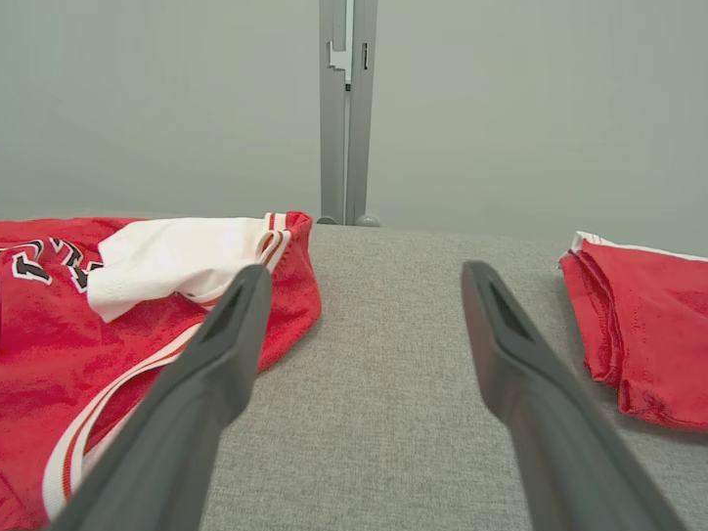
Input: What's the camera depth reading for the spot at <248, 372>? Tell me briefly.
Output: Maybe 8.9 cm.
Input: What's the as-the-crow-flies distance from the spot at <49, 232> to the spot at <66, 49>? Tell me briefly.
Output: Just about 52.0 cm.
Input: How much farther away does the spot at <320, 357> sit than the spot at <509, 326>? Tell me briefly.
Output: 20.7 cm, approximately.
